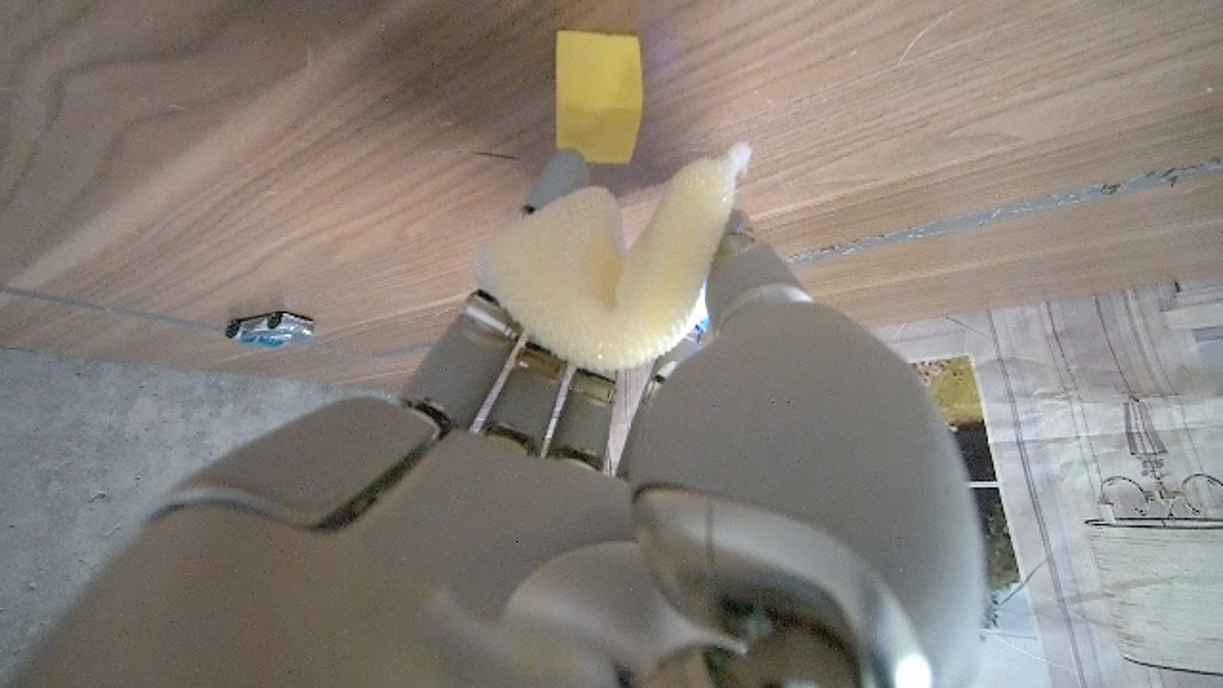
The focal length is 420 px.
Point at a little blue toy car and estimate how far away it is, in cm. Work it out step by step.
Location: (272, 327)
Edge pixels: (227, 337), (313, 323)
Size in the image = √((313 − 227)² + (337 − 323)²) = 87 px
Real size ≈ 7.2 cm
Depth = focal length × real size / size in the image = 420 × 7.2 / 87 = 34.8 cm
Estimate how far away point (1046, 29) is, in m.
0.141
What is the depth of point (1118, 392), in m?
0.405
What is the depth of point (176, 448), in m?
0.525
